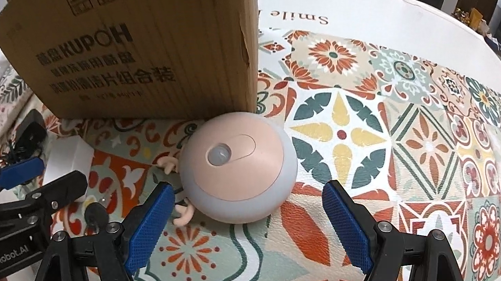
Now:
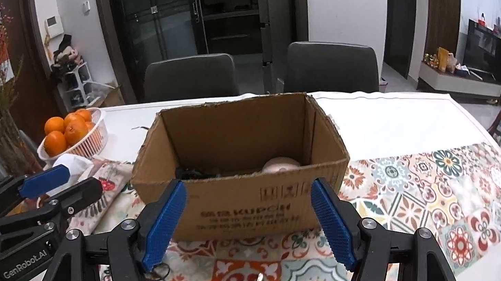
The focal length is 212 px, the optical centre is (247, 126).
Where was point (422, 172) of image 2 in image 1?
[451, 92]
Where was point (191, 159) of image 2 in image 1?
hidden
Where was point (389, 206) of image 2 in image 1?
[394, 120]
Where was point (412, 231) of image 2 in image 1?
[430, 185]
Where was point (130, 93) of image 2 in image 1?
out of view
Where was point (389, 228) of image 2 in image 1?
[388, 162]
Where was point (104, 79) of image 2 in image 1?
out of view
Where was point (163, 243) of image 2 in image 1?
on the gripper
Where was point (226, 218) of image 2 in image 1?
[63, 66]
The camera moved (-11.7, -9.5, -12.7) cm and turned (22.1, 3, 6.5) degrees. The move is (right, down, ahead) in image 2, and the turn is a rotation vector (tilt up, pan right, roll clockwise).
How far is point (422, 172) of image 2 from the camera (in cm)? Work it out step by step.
Match in image 1: (451, 92)
Lens distortion: too large to triangulate
Depth ≈ 31.6 cm
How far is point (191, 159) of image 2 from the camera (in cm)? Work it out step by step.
Match in image 1: hidden, so can't triangulate
Depth ≈ 36.5 cm
